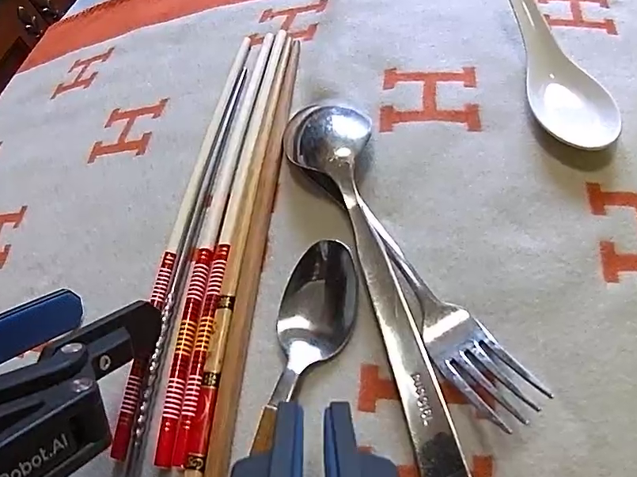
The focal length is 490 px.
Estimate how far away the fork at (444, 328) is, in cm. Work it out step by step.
Actual size: about 1.9 cm
Endpoints: (425, 348), (464, 308)
Size in the image = sqrt((464 - 425)^2 + (348 - 308)^2) = 56 px
Depth = focal length * actual size / size in the image = 490 * 1.9 / 56 = 16.6 cm
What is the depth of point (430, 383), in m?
0.149
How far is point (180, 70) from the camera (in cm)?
27.5
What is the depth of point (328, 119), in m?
0.208
